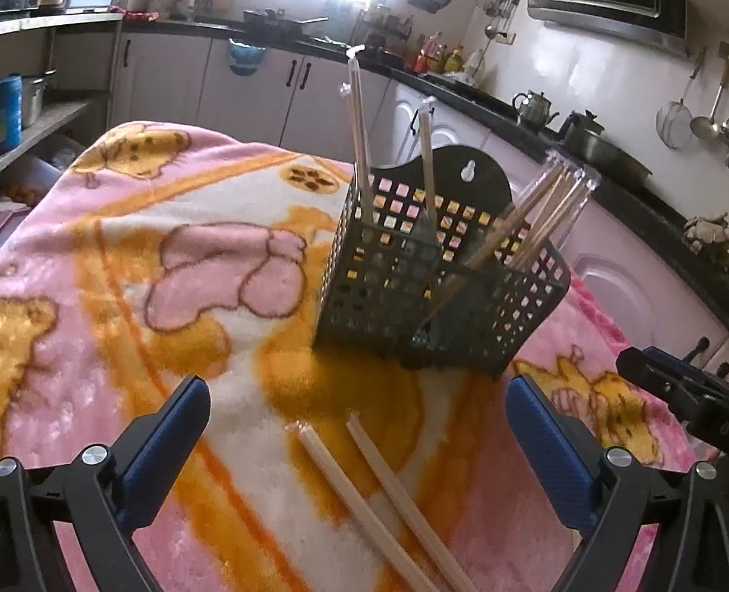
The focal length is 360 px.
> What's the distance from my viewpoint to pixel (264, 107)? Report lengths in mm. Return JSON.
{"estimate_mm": 1395}
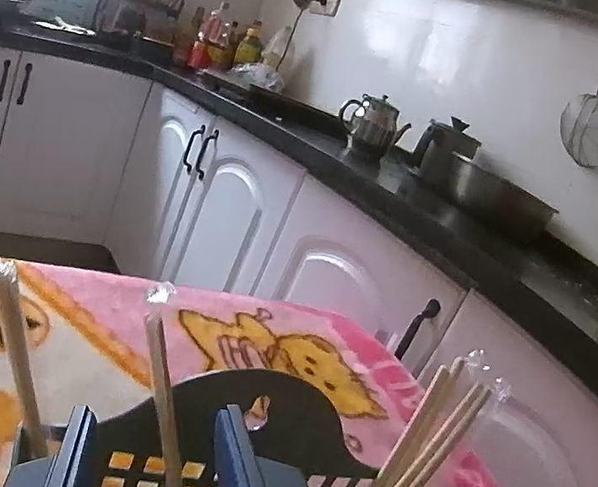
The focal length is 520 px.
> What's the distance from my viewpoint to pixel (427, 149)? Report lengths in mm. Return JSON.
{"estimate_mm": 1166}
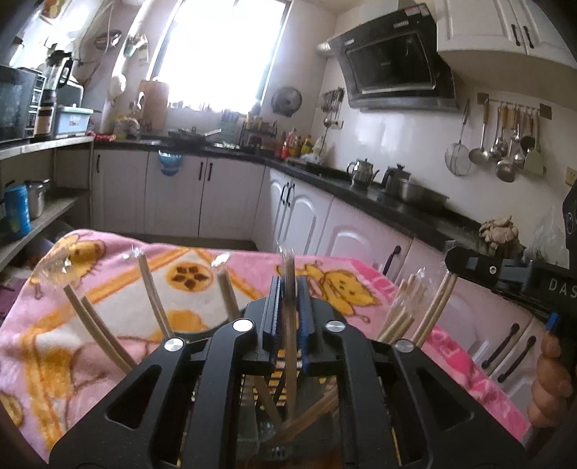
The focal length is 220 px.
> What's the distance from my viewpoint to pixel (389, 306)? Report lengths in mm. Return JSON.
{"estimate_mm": 424}
